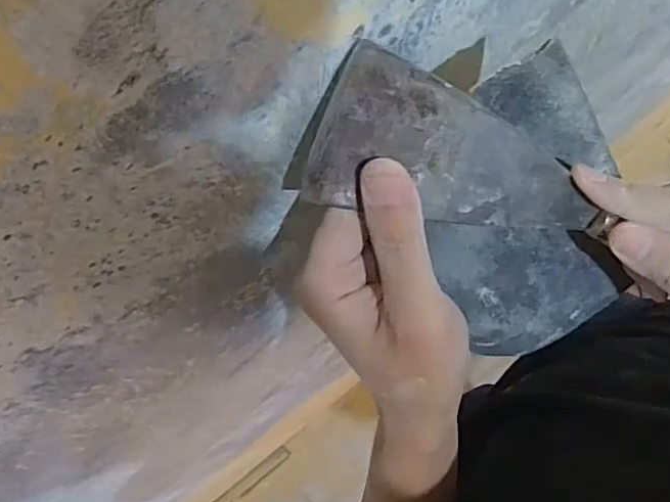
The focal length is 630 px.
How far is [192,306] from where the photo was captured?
321 mm

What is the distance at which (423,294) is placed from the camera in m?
0.25

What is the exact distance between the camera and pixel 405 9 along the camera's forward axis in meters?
0.21

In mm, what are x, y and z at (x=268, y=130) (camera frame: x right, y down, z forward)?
(-25, -43, 225)

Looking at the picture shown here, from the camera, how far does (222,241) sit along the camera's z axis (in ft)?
0.92

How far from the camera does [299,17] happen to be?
0.18 m

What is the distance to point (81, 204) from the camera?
184mm

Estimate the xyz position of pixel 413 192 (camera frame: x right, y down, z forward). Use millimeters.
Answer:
(29, -22, 236)

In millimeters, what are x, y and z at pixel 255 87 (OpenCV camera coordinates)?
(-27, -51, 196)

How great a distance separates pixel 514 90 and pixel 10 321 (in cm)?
20.9

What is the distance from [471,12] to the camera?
0.812 ft

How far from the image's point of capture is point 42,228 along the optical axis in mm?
178

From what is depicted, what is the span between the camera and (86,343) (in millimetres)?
264

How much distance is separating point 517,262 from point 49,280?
0.20 m
